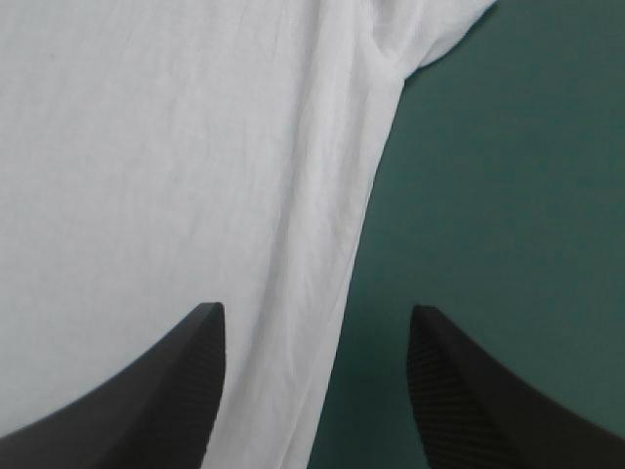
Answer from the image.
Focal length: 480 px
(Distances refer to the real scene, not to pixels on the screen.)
distance from the spot at column 320, row 199 to the spot at column 75, row 145? Tell me briefly.
Answer:
~140 millimeters
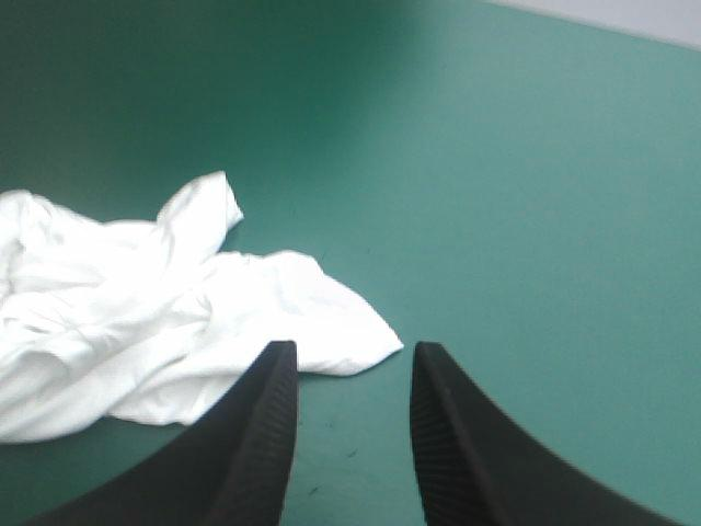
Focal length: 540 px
distance from the spot at column 310, row 302 to the spot at column 686, row 228? Tell me briefly.
Answer:
~341 millimeters
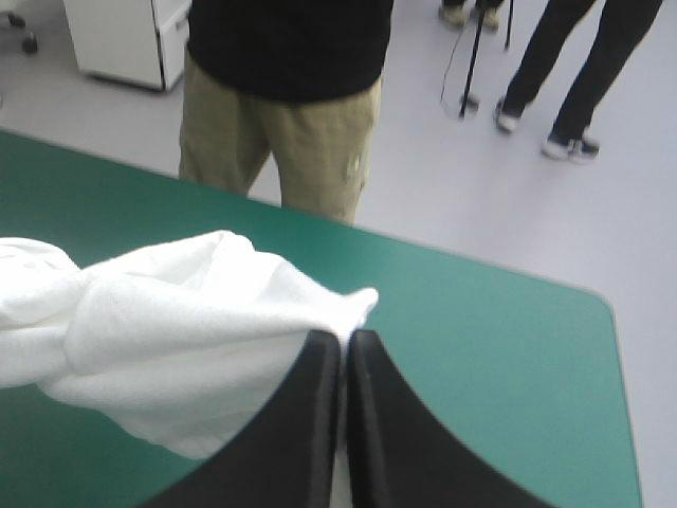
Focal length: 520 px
distance from the spot at column 367, row 385 to the spot at column 49, row 23? Tell me briefly.
Answer:
~3175 millimeters
